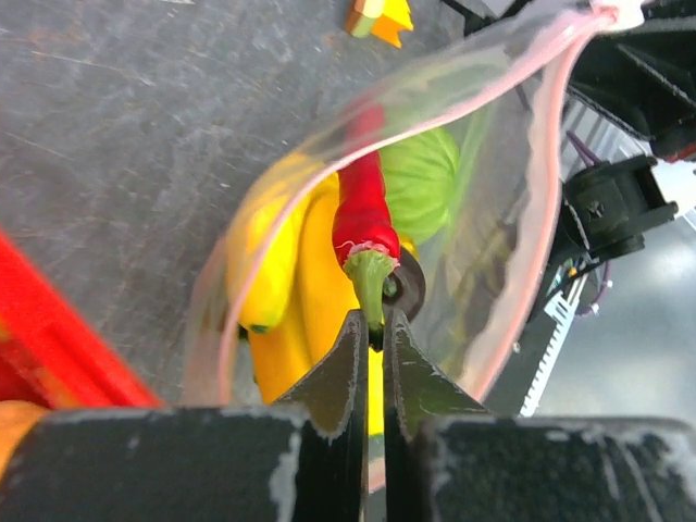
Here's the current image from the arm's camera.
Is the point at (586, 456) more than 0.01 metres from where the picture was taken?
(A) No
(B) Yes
B
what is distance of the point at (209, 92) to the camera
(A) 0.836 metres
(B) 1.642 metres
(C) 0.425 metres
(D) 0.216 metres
C
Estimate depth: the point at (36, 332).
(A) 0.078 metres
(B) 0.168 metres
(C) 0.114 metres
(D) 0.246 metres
C
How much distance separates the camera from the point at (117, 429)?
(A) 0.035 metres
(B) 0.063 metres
A
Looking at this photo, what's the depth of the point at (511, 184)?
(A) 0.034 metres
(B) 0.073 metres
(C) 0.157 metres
C
